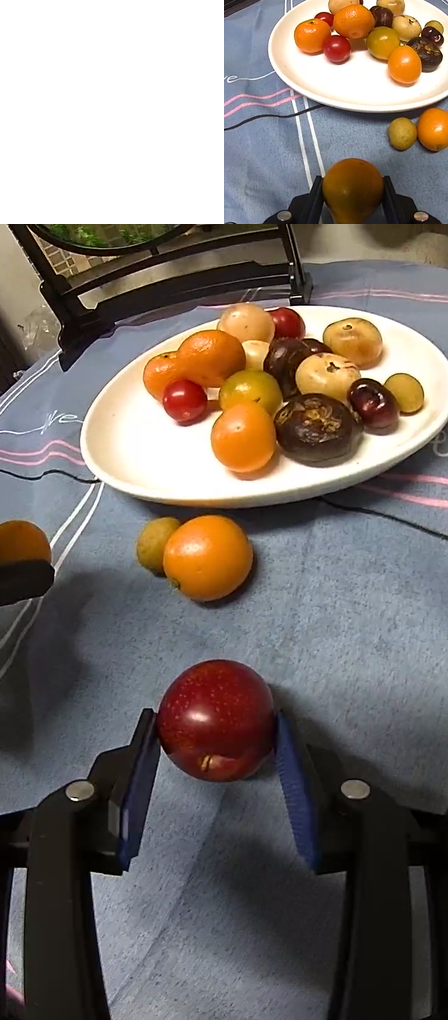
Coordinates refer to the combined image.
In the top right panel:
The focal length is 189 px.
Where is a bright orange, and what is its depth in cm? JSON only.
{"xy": [437, 130], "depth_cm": 14.8}
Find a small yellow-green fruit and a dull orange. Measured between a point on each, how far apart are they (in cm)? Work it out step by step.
Small yellow-green fruit: pixel (402, 133), depth ≈ 15.8 cm
Dull orange: pixel (353, 190), depth ≈ 9.8 cm
Offset in the image plane ≈ 5.2 cm
Depth offset = 15.8 − 9.8 = 6.0 cm
Distance = √(offset in the image plane² + depth offset²) = √(5.2² + 6.0²) = 7.9 cm
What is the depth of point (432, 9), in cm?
23.1
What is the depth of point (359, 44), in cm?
22.5
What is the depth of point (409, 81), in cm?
18.0
